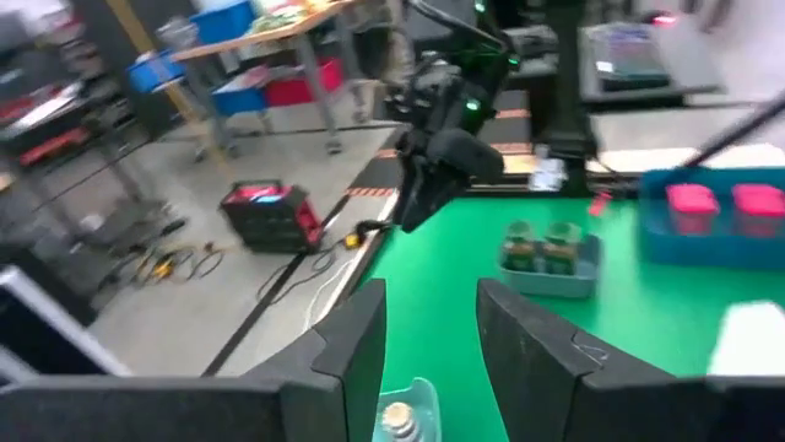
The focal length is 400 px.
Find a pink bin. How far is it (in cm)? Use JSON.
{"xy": [758, 198], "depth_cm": 56.4}
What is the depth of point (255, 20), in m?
3.000
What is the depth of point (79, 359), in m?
1.154
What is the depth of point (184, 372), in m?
1.851
